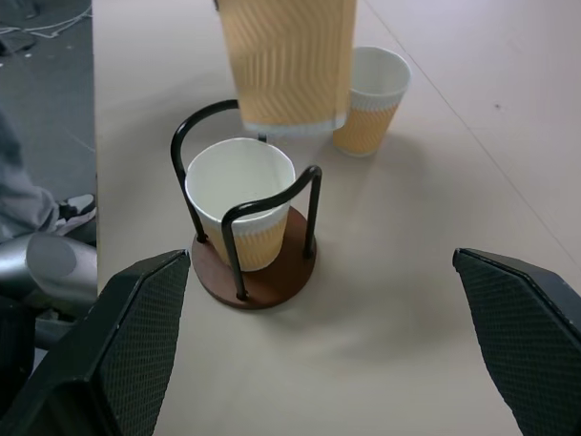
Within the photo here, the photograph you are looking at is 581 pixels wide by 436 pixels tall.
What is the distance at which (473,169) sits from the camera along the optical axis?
1.298 feet

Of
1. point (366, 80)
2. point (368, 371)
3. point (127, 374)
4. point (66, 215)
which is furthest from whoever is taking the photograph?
point (66, 215)

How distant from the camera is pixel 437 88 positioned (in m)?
0.47

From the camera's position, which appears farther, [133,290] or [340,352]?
[340,352]

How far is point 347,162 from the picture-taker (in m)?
0.39

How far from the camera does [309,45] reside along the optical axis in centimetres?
16.8

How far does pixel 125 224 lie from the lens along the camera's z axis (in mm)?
337

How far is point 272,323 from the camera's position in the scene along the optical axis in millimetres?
293

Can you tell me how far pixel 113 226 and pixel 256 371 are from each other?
0.602 feet

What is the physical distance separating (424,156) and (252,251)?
0.24 metres

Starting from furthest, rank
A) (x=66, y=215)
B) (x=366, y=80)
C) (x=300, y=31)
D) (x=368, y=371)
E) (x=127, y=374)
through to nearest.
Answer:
(x=66, y=215) > (x=366, y=80) > (x=368, y=371) > (x=300, y=31) > (x=127, y=374)

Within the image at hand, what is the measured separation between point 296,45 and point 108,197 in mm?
263

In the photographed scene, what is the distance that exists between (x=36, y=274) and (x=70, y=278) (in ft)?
0.12

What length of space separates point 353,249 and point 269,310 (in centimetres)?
9.3

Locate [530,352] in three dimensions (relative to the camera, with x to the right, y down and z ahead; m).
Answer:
(0.047, 0.026, 0.073)

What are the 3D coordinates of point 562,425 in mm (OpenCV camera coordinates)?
(47, 36, 65)

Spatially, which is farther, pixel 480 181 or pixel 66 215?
pixel 66 215

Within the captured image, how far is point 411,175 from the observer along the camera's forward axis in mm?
387

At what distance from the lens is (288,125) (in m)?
0.19

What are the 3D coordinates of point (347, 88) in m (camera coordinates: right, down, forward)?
(0.029, -0.066, 0.192)

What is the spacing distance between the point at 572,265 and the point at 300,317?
9.92 inches

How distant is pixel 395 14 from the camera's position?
553 millimetres

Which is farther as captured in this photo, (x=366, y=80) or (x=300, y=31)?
(x=366, y=80)
